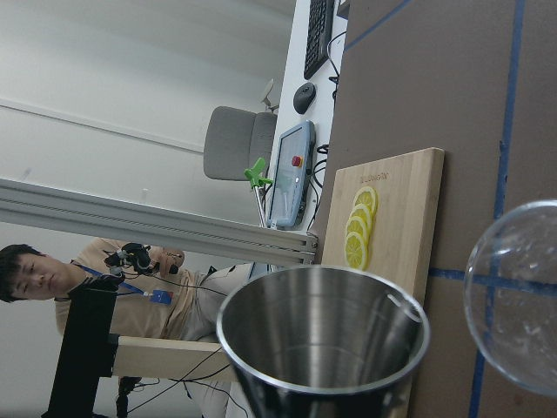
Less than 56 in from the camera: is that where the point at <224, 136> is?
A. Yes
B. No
B
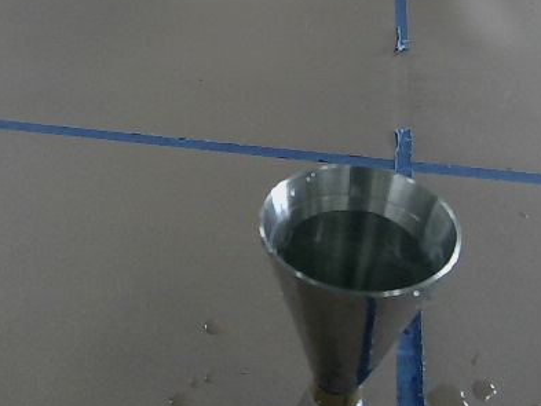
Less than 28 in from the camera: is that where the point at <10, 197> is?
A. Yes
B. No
A
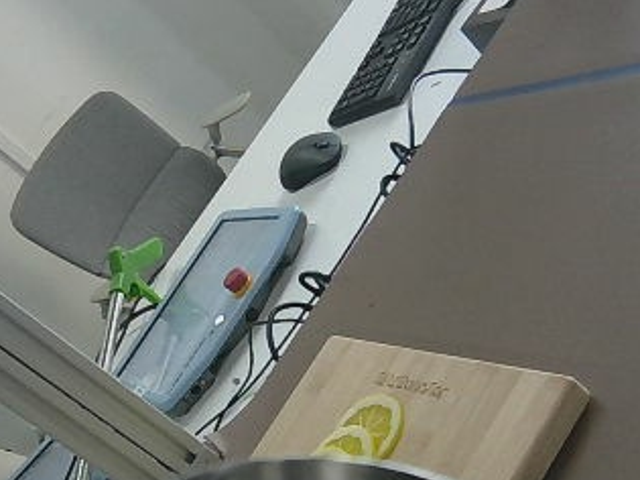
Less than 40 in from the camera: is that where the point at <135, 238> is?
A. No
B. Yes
A
